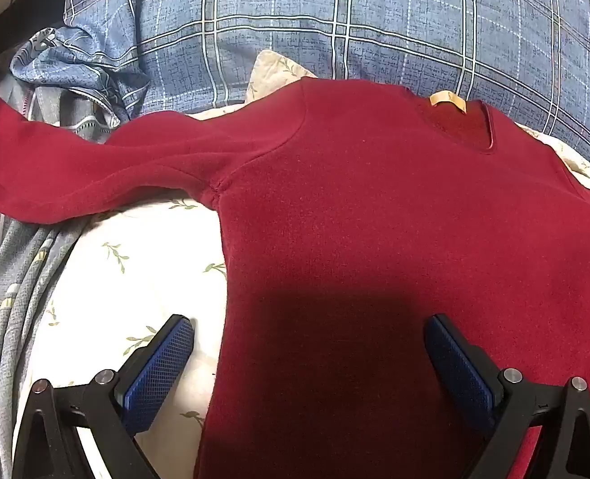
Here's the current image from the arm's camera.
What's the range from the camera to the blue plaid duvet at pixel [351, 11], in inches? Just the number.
10.3
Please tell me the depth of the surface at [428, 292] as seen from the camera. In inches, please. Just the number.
4.3
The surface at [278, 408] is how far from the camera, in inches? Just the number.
3.2
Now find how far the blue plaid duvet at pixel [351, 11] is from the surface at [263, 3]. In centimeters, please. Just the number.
11.5
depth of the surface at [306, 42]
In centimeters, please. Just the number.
29.3
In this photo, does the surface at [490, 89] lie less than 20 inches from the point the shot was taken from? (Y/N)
Y
